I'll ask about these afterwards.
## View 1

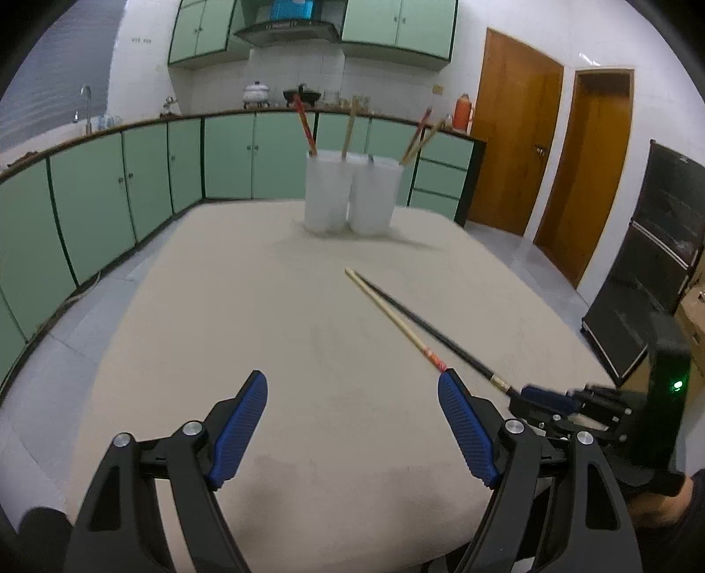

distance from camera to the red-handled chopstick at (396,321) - 26.9cm
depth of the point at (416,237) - 46.3cm
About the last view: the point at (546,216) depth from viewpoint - 210.0cm
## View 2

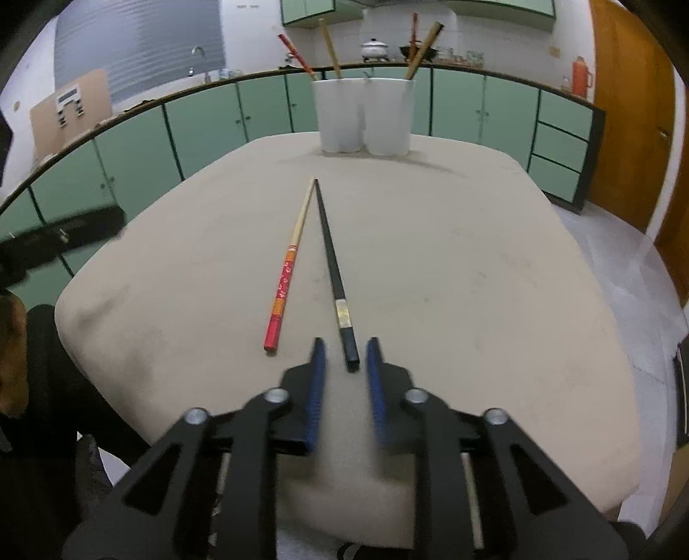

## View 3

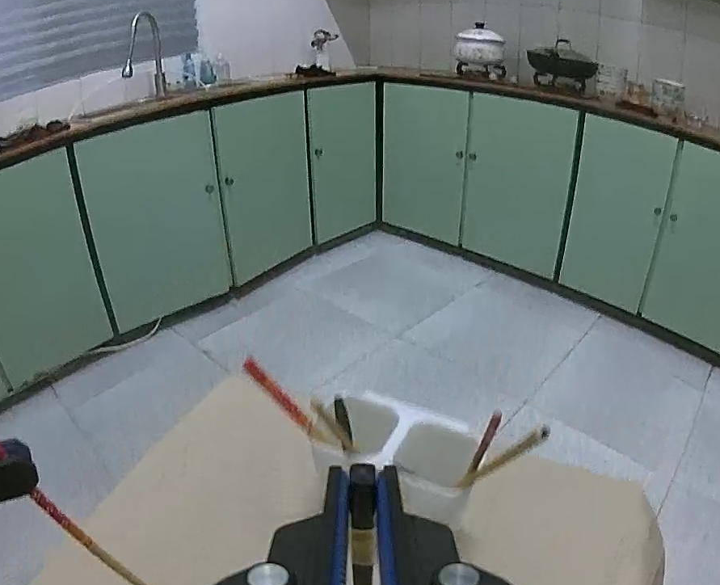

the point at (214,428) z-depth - 59.2cm
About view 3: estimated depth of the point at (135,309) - 162.2cm
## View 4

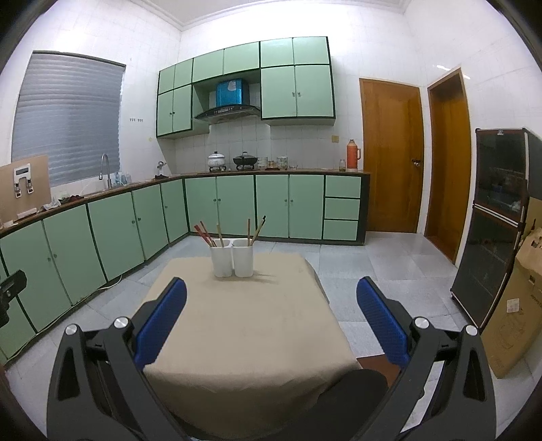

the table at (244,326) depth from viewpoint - 48.7cm
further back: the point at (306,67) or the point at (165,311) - the point at (306,67)
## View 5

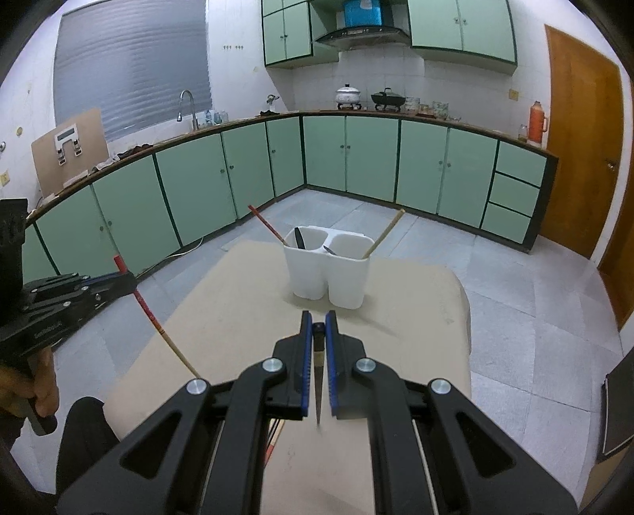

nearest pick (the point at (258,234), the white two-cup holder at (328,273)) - the white two-cup holder at (328,273)
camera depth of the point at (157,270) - 142.1cm
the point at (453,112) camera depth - 159.3cm
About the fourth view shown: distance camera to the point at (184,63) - 202.9cm
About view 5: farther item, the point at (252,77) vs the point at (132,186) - the point at (252,77)
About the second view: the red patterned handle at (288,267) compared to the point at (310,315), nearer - the point at (310,315)
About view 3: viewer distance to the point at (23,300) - 129.5cm
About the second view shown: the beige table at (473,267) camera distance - 17.5cm
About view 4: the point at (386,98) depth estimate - 202.2cm
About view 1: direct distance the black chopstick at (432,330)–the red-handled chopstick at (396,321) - 3.7cm
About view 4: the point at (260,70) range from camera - 190.3cm
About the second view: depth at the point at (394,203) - 24.7cm
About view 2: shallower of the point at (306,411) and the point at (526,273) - the point at (306,411)
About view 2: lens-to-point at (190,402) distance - 11.2cm
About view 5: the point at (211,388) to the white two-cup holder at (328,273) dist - 36.0cm
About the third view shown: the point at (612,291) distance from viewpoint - 173.4cm
